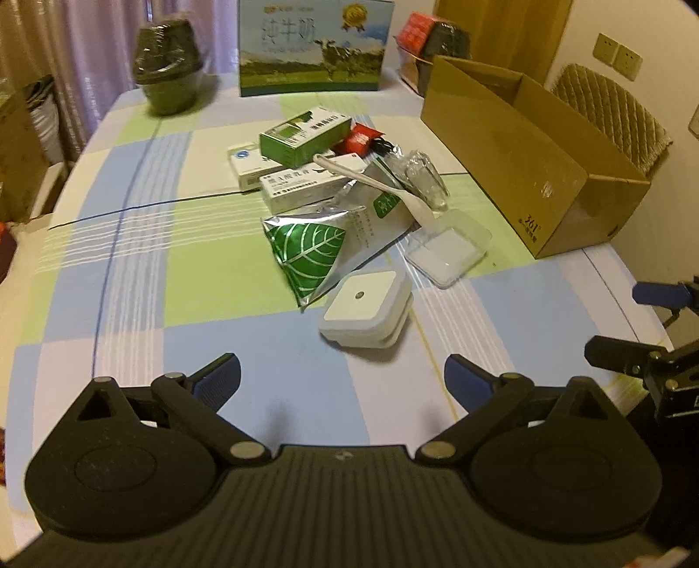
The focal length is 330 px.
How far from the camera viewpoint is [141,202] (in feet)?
1.106

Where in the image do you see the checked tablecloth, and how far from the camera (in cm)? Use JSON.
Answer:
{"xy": [131, 271], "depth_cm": 28.0}

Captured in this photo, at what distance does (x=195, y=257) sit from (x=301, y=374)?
159mm

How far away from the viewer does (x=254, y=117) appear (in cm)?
47.4

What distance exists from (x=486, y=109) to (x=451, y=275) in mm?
238

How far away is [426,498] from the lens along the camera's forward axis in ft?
0.153

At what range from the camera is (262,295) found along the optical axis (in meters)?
0.283

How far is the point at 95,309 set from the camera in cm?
24.8

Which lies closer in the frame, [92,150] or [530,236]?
[530,236]

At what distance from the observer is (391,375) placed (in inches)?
9.80

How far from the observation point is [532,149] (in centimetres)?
30.7

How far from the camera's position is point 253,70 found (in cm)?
48.0

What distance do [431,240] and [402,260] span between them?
4.6 centimetres

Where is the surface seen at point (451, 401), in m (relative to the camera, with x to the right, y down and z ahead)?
(0.086, 0.098, 0.239)

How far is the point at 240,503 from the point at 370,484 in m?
0.024

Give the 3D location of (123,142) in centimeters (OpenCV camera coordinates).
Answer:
(-36.2, -22.4, 41.2)

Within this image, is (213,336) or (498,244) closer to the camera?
(213,336)

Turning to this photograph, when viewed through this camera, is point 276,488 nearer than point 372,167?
Yes
